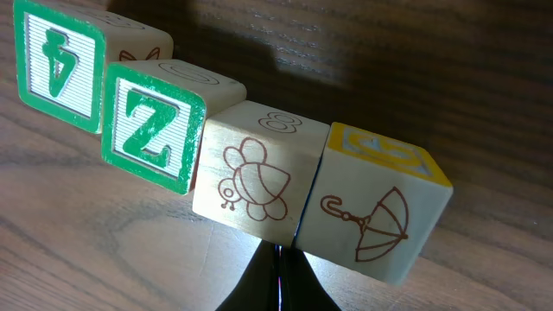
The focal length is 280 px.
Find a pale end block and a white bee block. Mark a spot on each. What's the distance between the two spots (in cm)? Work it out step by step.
Pale end block: pixel (73, 38), depth: about 7.3 cm
White bee block: pixel (262, 142), depth: about 6.8 cm
Offset in the image plane: about 5.7 cm
Depth offset = 7.3 - 6.8 = 0.5 cm
Straight-line distance = sqrt(offset in the image plane^2 + depth offset^2) = sqrt(5.7^2 + 0.5^2) = 5.7 cm
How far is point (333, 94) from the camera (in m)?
0.089
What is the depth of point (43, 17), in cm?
7.4
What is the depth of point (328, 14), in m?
0.082
